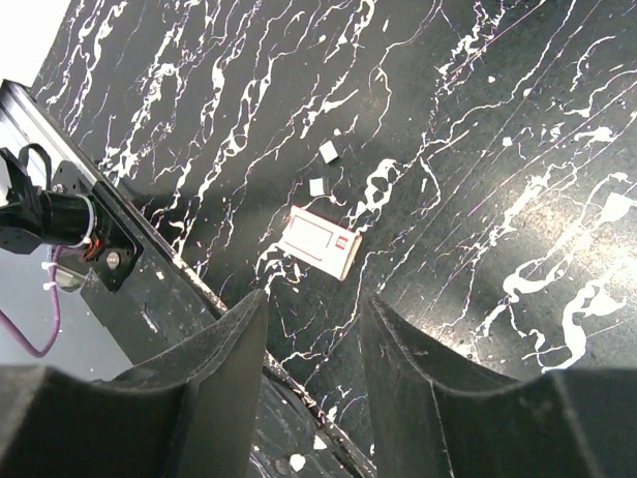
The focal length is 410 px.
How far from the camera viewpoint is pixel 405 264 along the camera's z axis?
1.038 ft

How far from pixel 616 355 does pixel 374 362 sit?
0.220 meters

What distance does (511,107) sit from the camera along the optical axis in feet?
0.951

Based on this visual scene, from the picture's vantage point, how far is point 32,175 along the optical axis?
55.1cm

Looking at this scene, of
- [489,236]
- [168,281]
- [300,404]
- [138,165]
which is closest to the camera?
[489,236]

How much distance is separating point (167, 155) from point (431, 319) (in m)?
0.330

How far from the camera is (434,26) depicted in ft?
1.051

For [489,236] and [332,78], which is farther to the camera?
[332,78]

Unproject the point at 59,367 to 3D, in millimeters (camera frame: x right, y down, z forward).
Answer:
(-336, 167, 517)

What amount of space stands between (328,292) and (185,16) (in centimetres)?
35.0

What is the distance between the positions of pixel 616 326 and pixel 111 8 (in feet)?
2.073

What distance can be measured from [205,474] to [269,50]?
39.5 cm

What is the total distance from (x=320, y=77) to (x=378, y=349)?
311 mm

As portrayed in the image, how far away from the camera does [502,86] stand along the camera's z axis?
294mm

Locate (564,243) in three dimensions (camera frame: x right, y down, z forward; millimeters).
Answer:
(163, 3, 268)

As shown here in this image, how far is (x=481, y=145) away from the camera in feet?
0.975

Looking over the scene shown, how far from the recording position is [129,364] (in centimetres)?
45.5

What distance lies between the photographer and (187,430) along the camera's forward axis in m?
0.061

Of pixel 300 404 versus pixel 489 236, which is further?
pixel 300 404

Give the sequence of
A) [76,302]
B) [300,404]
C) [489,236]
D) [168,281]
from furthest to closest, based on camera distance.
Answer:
[76,302] → [168,281] → [300,404] → [489,236]

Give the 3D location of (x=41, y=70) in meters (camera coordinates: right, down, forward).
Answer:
(-0.402, -0.244, 0.585)

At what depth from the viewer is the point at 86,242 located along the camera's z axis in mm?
478

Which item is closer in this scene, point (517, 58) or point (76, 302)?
point (517, 58)
